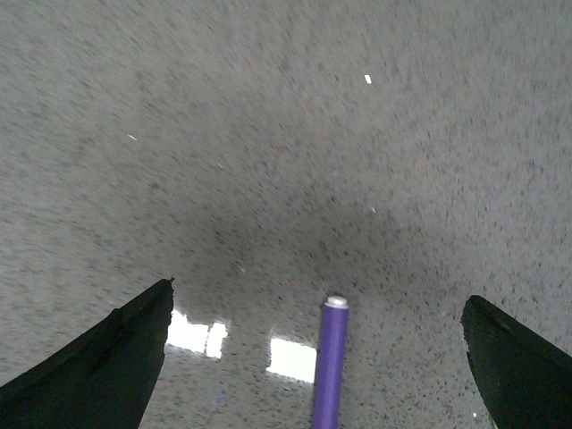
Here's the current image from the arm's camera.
Query: How far above or below the gripper's pointing line is the purple pen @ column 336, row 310 in the wrist camera image (metres)? Reply in plain English.
Result: Just 0.082 meters down.
Query: Check: the purple pen lies to the left of the end effector? (Y/N)
Result: N
Query: What distance is the purple pen from the camera at (metres)? Reply in plain English.
Result: The camera is 0.211 meters from the purple pen.
